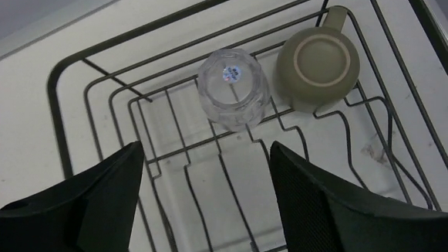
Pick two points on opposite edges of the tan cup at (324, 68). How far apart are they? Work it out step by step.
Real size: about 5.9 cm
Edge pixels: (298, 32), (345, 96)
Apparent size = sqrt((345 - 298)^2 + (96 - 32)^2) = 79 px
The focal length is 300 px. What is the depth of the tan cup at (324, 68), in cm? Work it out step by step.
Distance from the camera = focal length * real size / apparent size = 300 * 5.9 / 79 = 22.4 cm
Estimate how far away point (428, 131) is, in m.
0.277
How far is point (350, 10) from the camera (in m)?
0.301
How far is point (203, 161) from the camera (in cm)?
30.2
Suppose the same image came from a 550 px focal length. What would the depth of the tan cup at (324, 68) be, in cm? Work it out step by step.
Distance from the camera = focal length * real size / apparent size = 550 * 5.9 / 79 = 41.1 cm
